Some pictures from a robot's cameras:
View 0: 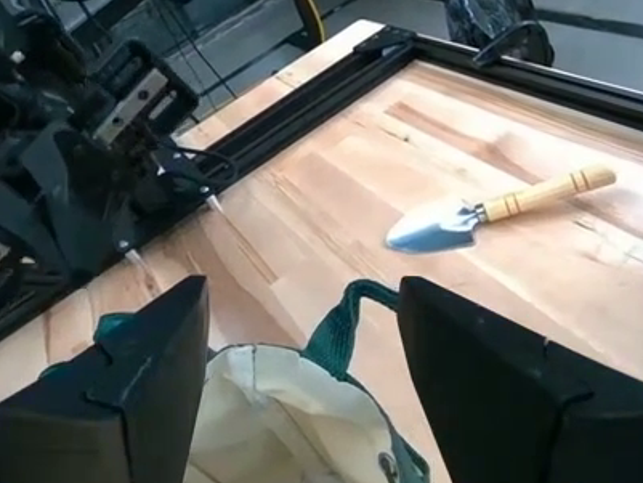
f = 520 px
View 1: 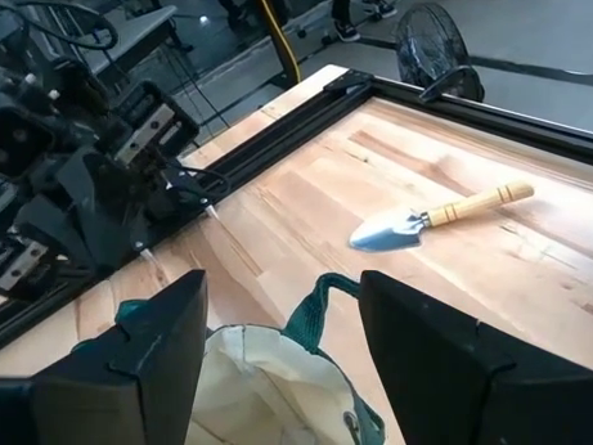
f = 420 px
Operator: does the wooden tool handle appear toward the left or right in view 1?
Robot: Right.
